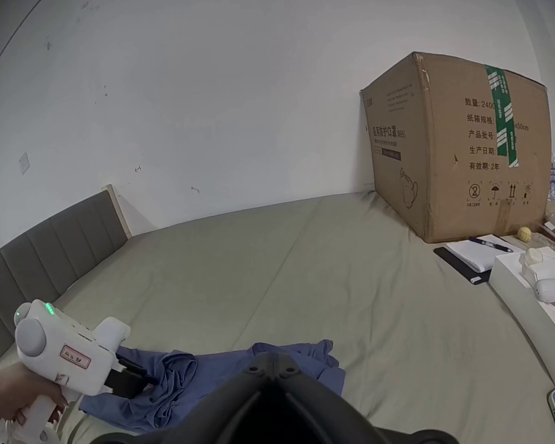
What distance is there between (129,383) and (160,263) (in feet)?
2.035

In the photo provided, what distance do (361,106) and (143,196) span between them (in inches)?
51.02

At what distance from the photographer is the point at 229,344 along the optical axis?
35.9 centimetres

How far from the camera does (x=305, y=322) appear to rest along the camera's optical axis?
1.244ft

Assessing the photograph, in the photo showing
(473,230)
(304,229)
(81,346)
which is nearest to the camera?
(81,346)

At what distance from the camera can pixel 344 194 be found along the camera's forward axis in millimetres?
1118

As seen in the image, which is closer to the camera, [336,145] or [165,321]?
[165,321]

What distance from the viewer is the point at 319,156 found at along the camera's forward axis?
3.591ft

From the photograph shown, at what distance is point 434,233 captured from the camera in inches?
21.14

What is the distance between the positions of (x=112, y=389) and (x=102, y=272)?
91.1 centimetres

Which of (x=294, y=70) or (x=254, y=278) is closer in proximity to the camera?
(x=254, y=278)

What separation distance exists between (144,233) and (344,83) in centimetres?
142.3

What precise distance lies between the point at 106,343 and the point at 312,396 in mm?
267

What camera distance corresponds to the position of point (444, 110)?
16.76 inches

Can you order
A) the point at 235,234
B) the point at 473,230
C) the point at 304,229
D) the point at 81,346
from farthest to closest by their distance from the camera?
the point at 235,234
the point at 304,229
the point at 473,230
the point at 81,346

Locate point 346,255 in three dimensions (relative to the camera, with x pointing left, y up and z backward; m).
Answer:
(-0.177, -0.082, -0.569)

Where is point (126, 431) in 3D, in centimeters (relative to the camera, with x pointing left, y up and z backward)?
(22.2, -29.3, -18.8)

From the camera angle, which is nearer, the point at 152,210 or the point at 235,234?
the point at 235,234

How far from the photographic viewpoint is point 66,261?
0.821 m

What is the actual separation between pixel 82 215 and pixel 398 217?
4.929 feet

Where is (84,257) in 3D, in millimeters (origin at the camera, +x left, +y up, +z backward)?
(1023, -146, -939)

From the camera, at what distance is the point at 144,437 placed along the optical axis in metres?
0.040

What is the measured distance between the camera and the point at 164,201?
1264 millimetres
